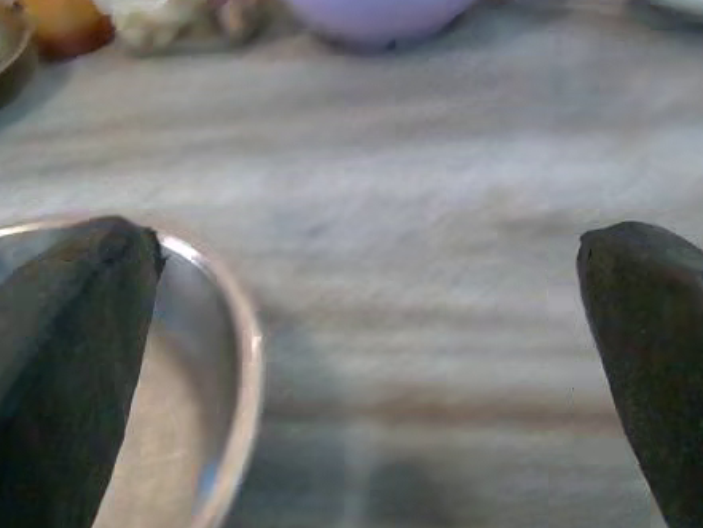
Given point 526,484 and point 353,209, return the one farther from the camera. Answer in a sentence.
=> It's point 353,209.
Please tell me the depth of point 394,8 as seen from the camera. (in meters) Answer in a sentence.
=> It's roughly 0.290m from the lens.
How far does point 526,484 sit from point 47,82 (meters)? Tell me briefly.
=> Around 0.314m.
